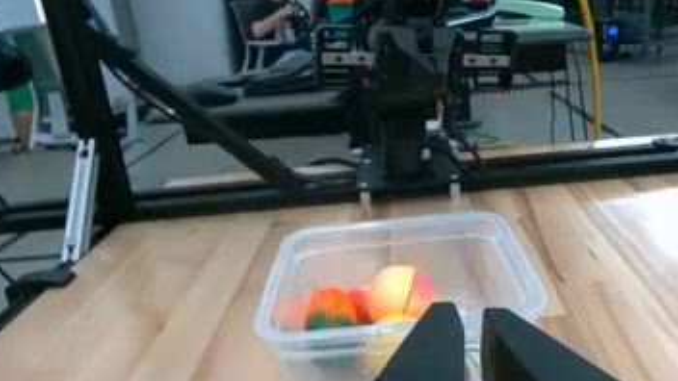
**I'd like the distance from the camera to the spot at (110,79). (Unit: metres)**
About 0.769 metres.

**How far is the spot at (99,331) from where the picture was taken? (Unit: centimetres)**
52.8 centimetres from the camera.

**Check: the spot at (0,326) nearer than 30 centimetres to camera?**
no

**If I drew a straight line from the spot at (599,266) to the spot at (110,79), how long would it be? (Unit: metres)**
About 0.586 metres.

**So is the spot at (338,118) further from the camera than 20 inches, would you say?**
yes

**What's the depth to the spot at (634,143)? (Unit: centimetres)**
About 80.0 centimetres.

